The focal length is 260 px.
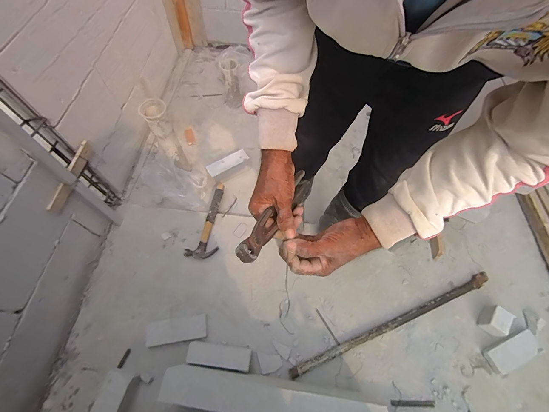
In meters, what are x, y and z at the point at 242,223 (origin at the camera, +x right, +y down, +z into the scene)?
(-0.138, 0.074, 1.113)

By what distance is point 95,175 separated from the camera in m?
0.971

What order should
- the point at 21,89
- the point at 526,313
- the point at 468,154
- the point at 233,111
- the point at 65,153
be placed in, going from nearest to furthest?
the point at 468,154
the point at 21,89
the point at 65,153
the point at 526,313
the point at 233,111

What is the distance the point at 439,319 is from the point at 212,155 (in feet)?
4.001

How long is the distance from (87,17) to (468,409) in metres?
1.854

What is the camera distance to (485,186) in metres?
0.316

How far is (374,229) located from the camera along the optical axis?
1.207ft

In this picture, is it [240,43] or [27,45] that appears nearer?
[27,45]

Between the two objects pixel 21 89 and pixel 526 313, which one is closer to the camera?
pixel 21 89

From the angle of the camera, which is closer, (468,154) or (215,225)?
(468,154)

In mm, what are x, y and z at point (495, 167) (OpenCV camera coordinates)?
(264, -46, 307)

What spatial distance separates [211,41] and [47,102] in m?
1.205

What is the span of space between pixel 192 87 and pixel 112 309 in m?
1.241

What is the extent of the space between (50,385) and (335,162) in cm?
140.4

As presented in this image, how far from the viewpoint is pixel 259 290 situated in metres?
1.001

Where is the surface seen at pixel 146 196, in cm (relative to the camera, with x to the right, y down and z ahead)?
(-60.2, -4.5, 121.2)

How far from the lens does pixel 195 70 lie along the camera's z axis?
1.615 meters

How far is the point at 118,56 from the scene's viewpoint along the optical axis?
1056 mm

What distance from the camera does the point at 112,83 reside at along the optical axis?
103.1 cm

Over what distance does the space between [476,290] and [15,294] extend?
1.551 meters

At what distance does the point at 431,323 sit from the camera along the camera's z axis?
38.35 inches

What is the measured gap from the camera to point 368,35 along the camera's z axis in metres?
0.242

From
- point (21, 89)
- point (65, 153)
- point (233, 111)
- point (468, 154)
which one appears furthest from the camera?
point (233, 111)
